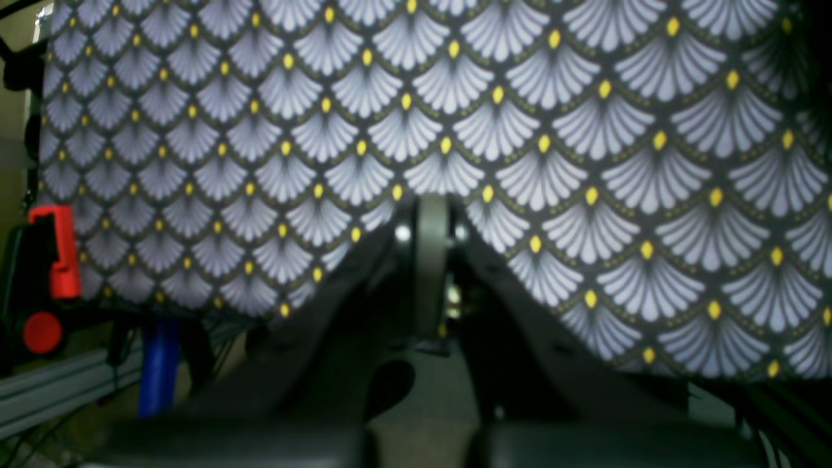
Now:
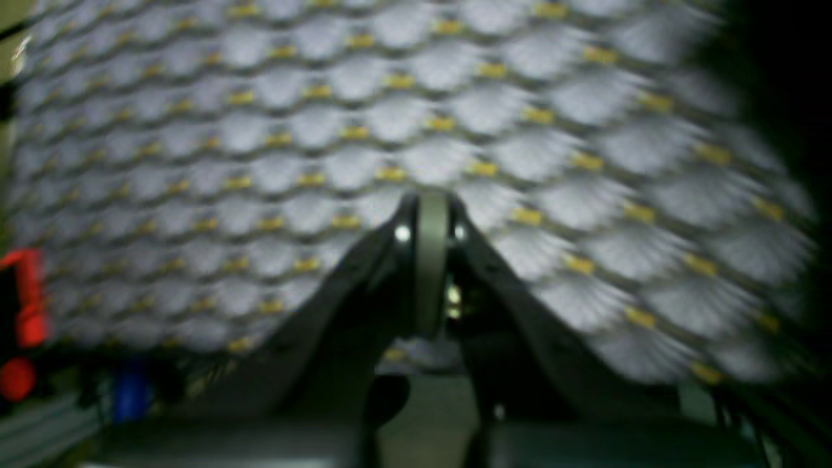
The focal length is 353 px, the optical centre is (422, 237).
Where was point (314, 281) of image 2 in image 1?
hidden
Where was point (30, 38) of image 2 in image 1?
out of view
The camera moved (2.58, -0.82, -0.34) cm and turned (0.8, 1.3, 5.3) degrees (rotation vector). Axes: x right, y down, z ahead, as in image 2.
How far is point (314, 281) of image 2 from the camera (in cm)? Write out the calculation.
Same point in image 1: hidden, so can't triangulate
Depth ≈ 15.9 cm
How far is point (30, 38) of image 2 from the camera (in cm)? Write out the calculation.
Same point in image 1: out of view, so can't triangulate
Depth ≈ 19.9 cm
